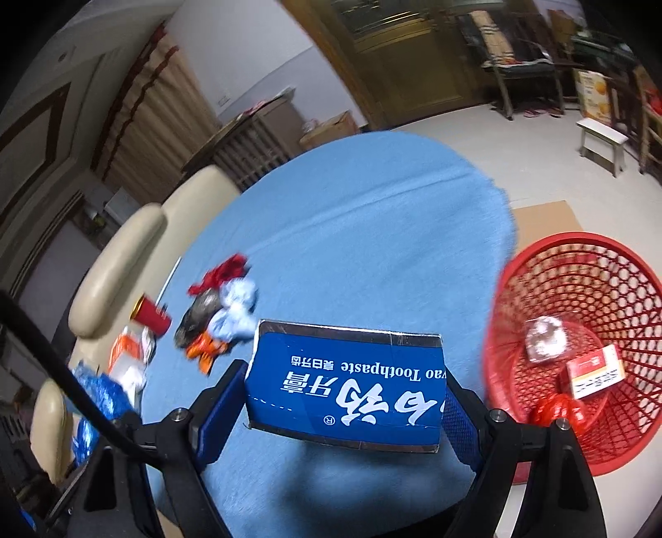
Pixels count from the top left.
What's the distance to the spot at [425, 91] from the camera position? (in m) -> 1.730 meters from the camera.
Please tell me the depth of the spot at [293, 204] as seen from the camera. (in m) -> It's 0.447 meters away.
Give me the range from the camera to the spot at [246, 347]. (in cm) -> Maybe 27.2 centimeters.
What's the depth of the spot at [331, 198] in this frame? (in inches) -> Looks like 14.9 inches.
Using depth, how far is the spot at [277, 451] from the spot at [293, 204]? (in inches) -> Looks like 15.8 inches.
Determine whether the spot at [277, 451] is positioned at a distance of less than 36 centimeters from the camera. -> Yes
